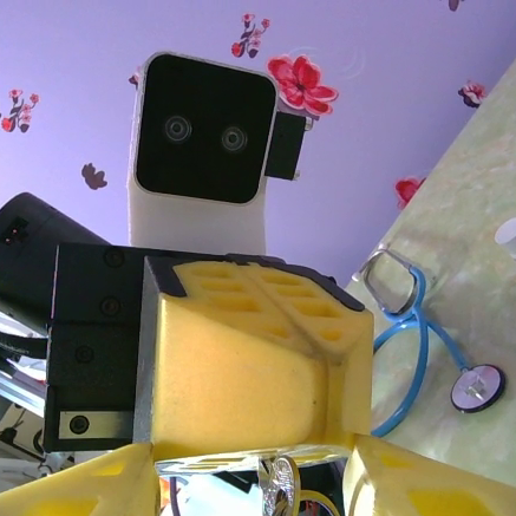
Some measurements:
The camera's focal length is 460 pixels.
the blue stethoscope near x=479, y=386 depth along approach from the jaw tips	8.8 inches
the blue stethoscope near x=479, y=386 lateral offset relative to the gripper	7.2 inches right
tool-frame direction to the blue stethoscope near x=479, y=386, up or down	down
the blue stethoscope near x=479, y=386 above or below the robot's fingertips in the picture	above
